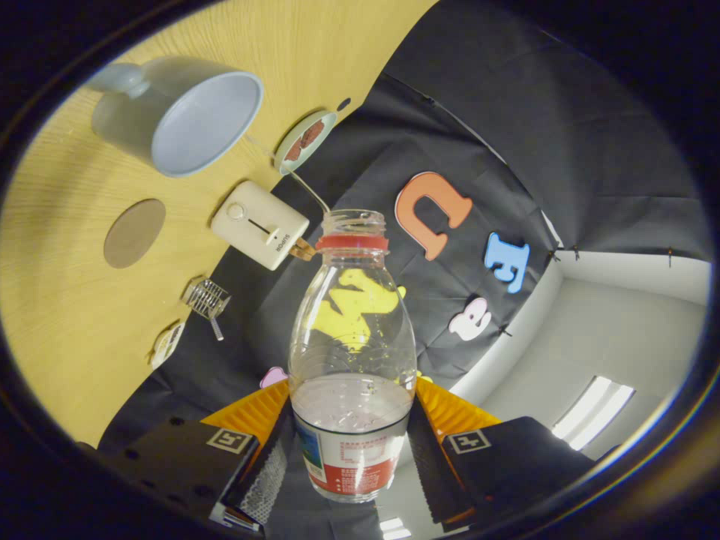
Question: Which is farther from the spot the photo was taken from, the spot at (155, 262) or the spot at (340, 138)?
Answer: the spot at (340, 138)

Question: depth from camera for the spot at (206, 392)
Answer: 79 cm

Question: Quick one: depth of the spot at (216, 187)?
Answer: 33 cm

Question: What's the distance to the spot at (242, 159) from the camera position?
Answer: 34 cm

Question: In three-dimensional space, how far apart are the spot at (242, 159) and the spot at (295, 117)?
Answer: 14 cm

Question: What's the depth of the spot at (295, 117) in this frame?
Answer: 36 cm

Question: How far off is the spot at (322, 99) from whoever took this picture?
Answer: 38 cm

